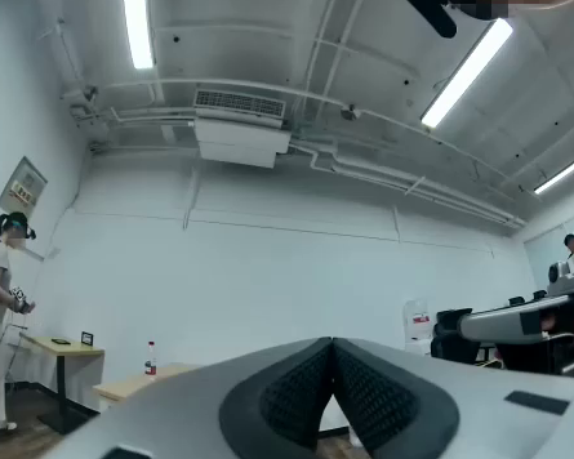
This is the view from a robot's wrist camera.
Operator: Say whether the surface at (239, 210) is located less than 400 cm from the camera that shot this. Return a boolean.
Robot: True
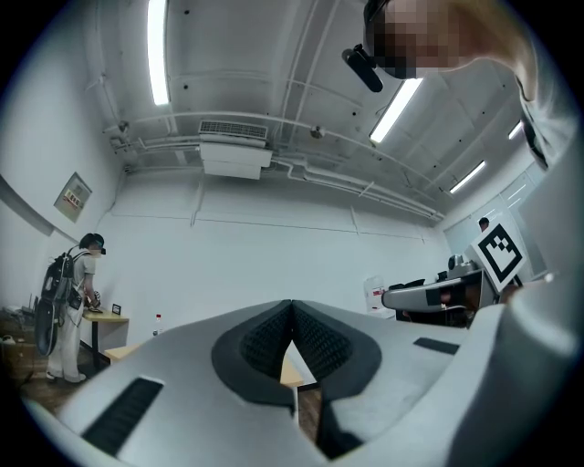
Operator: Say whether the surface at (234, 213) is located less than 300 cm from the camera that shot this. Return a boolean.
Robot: True
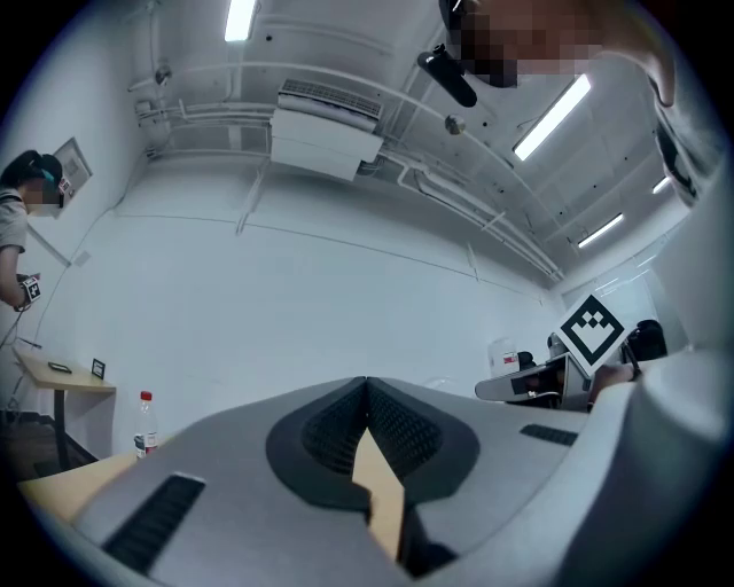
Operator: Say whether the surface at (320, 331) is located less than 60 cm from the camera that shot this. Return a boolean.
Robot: False
